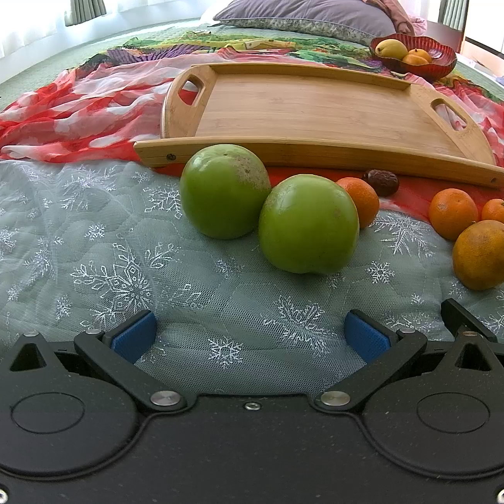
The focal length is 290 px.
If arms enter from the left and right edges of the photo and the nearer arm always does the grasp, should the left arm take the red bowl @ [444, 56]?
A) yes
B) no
B
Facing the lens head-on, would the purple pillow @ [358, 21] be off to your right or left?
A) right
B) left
B
